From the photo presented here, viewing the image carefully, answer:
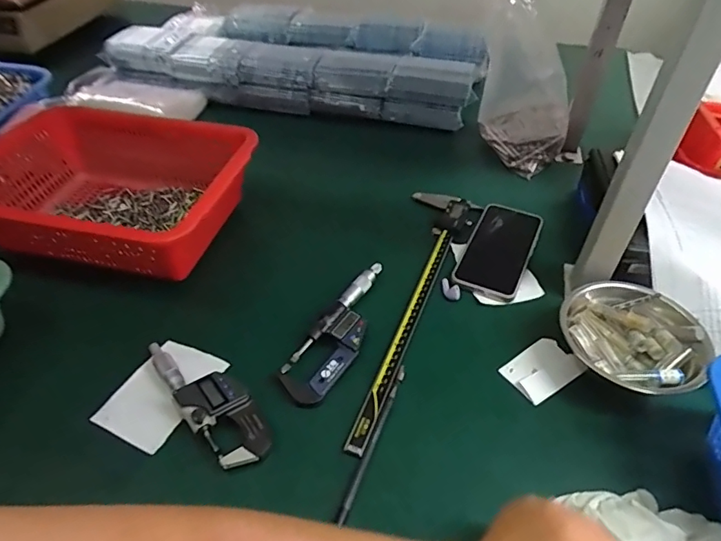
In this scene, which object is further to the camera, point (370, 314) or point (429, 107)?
point (429, 107)

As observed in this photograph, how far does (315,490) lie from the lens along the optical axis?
1.296ft

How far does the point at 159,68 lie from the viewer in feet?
2.97

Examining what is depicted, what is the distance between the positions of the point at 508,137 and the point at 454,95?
0.12 m

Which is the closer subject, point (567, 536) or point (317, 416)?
point (567, 536)

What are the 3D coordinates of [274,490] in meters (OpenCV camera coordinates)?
(-0.069, 0.175, 0.396)

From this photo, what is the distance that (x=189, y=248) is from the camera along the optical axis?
1.819ft

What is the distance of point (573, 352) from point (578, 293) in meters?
0.06

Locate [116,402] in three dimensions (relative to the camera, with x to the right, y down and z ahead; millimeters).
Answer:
(-223, 121, 456)

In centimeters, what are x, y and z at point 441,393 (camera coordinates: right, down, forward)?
(7.5, 11.4, 46.2)

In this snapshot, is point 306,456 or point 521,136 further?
point 521,136

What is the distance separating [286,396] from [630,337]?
0.33 m

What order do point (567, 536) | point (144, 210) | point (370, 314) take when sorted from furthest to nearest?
point (144, 210), point (370, 314), point (567, 536)

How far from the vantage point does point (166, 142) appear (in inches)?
27.90

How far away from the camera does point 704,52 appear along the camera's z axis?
0.37m

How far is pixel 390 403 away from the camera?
0.45 meters

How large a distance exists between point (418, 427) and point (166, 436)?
219 millimetres

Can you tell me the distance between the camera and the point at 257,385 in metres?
0.47

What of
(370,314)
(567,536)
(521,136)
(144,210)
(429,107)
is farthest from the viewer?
(429,107)

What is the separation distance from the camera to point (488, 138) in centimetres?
77.8

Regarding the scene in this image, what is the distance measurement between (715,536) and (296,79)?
0.80m

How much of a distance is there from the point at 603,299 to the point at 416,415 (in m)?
0.23

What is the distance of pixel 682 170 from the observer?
61.7 cm
